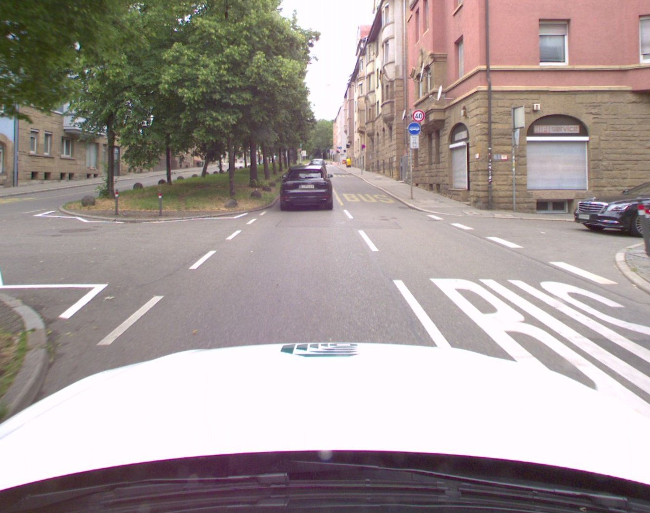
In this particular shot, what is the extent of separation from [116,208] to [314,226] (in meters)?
8.94

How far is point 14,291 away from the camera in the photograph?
606 centimetres

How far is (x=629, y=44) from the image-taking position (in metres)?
17.5

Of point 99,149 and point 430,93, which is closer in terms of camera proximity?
point 430,93

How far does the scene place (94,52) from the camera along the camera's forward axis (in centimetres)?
444

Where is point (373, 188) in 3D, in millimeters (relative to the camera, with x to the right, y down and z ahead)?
(3082, -4278, 29573)

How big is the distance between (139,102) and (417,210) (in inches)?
515

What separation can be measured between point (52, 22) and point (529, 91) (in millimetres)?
17905

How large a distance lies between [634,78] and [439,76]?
802 cm

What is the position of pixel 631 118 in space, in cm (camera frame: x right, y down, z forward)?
(1196, -528, 1794)

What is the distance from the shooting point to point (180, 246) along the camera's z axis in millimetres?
9042

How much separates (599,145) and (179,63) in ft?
53.7

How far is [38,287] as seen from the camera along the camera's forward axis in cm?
625

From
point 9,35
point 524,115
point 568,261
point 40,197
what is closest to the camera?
point 9,35

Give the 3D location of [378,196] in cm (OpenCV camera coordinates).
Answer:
(282, -316, 2455)

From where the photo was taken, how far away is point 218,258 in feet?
26.2

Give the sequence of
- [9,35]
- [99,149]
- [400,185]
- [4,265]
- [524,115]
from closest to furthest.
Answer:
[9,35] → [4,265] → [524,115] → [400,185] → [99,149]

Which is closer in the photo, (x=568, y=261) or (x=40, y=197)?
(x=568, y=261)

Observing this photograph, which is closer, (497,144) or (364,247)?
(364,247)

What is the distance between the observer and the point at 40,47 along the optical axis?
13.7ft

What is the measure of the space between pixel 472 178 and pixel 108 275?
15.6m

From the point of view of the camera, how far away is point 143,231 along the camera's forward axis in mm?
11412

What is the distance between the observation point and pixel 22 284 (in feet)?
20.8
